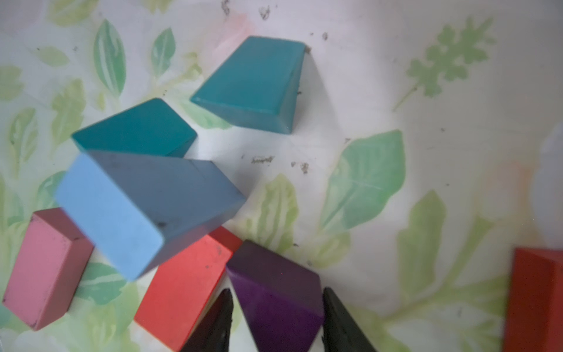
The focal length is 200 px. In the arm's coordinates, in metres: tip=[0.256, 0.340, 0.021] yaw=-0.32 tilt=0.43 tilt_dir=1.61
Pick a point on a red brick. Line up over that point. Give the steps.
Red brick: pixel (183, 283)
Going straight down, the gripper lands at: (277, 296)
Gap right in the picture: about -0.047 m
Gap up in the picture: about 0.003 m
Picture right, in the arm's axes = (cos(yaw), sin(yaw)) = (cos(-0.32), sin(-0.32)) = (0.949, -0.315)
Picture up, in the arm's axes = (-sin(yaw), cos(yaw)) = (0.315, 0.949)
Move = gap right * picture right + gap up * picture up = -0.047 * (0.949, -0.315) + 0.003 * (0.315, 0.949) = (-0.044, 0.018) m
New position = tip + move = (0.256, 0.340) + (-0.044, 0.018) = (0.212, 0.358) m
Length of the move = sqrt((-0.044)^2 + 0.018^2) = 0.048 m
Lined up to begin with (within 0.02 m)? 0.048 >= 0.02, so no
